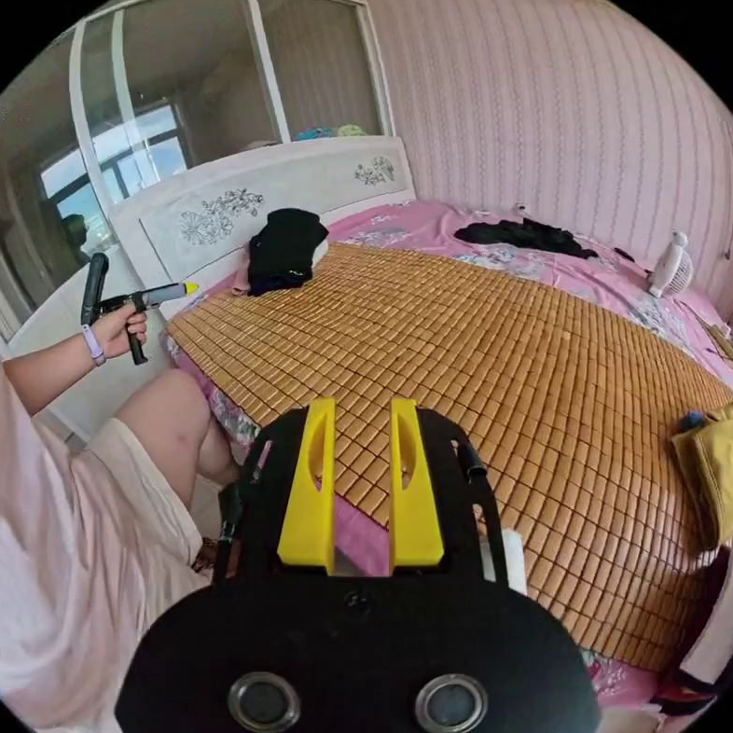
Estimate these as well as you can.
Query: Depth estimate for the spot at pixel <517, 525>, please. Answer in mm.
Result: 268
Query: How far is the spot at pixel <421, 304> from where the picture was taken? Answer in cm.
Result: 67.7
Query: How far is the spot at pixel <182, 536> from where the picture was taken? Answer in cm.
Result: 28.8
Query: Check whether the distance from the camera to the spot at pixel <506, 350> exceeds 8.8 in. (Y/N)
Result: Y
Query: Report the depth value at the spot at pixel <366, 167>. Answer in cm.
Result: 146.5
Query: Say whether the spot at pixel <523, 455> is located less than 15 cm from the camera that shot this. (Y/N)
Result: N
